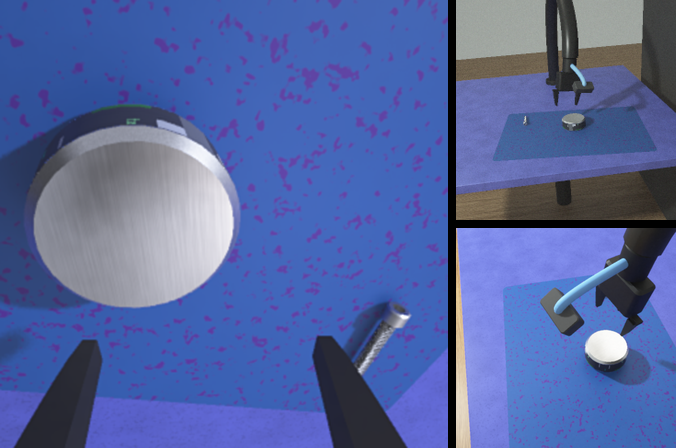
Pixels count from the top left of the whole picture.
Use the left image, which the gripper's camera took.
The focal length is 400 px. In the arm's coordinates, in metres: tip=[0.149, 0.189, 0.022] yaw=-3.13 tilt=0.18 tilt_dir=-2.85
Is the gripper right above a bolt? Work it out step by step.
Bolt: pixel (391, 320)
Where the gripper would land: (187, 263)
Gap right in the picture ≈ 0.131 m
Gap up in the picture ≈ -0.083 m
Picture right, in the arm's axes = (cos(yaw), sin(yaw)) = (cos(-3.13), sin(-3.13)) = (-1.000, -0.012)
Picture up, in the arm's axes = (-sin(yaw), cos(yaw)) = (0.012, -1.000)
Move = gap right × picture right + gap up × picture up = 0.131 × (-1.000, -0.012) + (-0.083) × (0.012, -1.000) = (-0.132, 0.081) m
Target = tip + move = (0.149, 0.189) + (-0.132, 0.081) = (0.017, 0.270) m
Length of the move = √((-0.132)² + 0.081²) = 0.155 m
Lined up (within 0.02 m)? 0.155 ≥ 0.02, so no
